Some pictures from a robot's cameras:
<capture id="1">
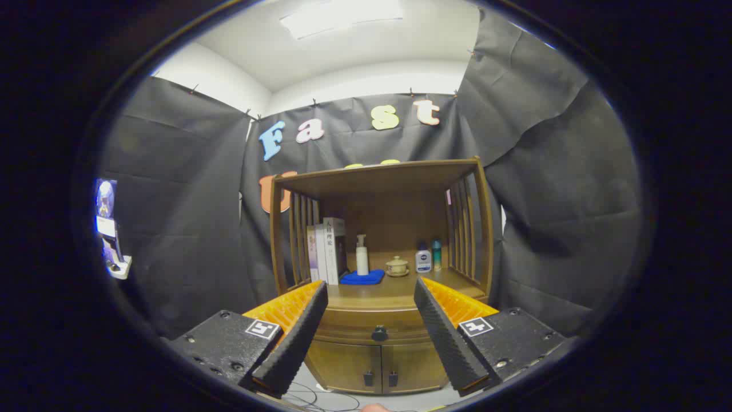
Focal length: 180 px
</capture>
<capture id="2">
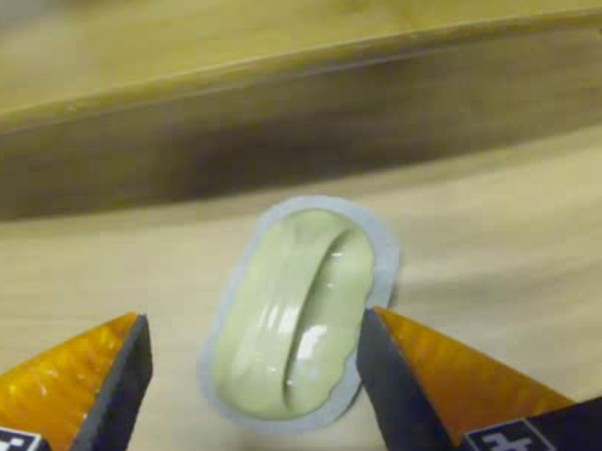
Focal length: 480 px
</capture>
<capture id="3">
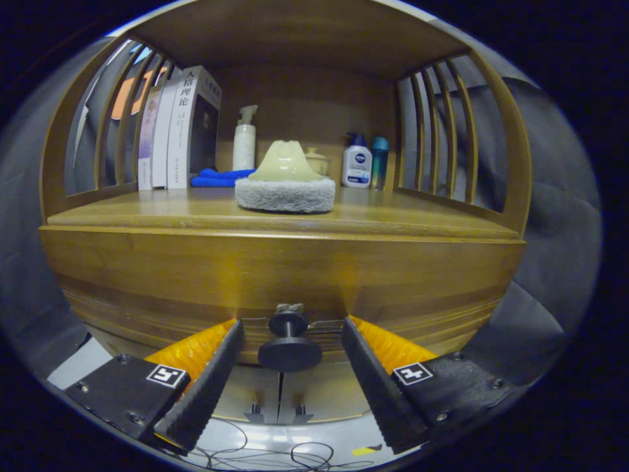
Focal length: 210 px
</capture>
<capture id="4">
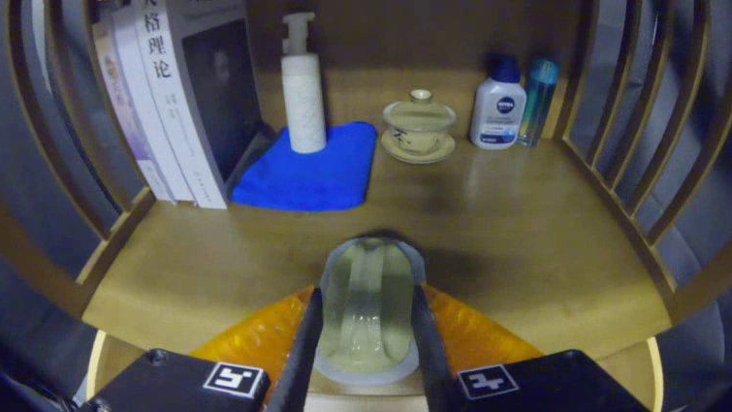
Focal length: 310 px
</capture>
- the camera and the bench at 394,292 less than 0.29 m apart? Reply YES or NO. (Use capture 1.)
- NO.
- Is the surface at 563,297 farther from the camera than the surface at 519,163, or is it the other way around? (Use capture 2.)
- The surface at 519,163.
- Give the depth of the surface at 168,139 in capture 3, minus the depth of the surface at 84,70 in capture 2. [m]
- 0.080 m.
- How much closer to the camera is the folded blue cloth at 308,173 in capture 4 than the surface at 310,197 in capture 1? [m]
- 0.371 m.
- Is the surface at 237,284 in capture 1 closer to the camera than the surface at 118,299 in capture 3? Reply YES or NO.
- NO.
